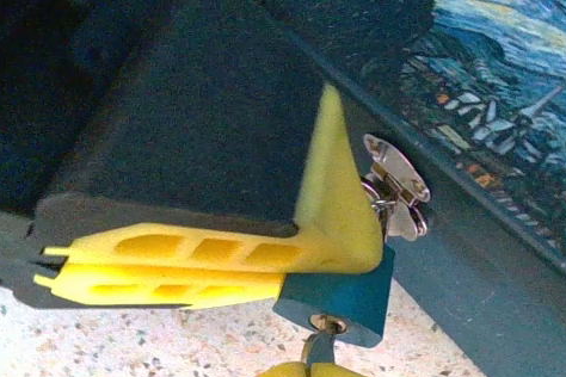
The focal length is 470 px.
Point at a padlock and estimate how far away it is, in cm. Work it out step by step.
Position in the image: (337, 296)
Edges: (283, 283), (387, 298)
Size in the image = √((387 - 283)² + (298 - 283)²) = 105 px
Actual size ≈ 2.4 cm
Distance = focal length × actual size / size in the image = 470 × 2.4 / 105 = 10.7 cm
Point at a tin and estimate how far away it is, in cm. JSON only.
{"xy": [542, 79], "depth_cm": 11.0}
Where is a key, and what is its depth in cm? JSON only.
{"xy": [317, 348], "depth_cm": 10.2}
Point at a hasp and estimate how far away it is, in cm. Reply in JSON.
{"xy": [395, 196], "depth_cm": 12.2}
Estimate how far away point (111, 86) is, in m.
0.071
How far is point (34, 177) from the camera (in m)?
0.061
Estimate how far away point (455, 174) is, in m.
0.100
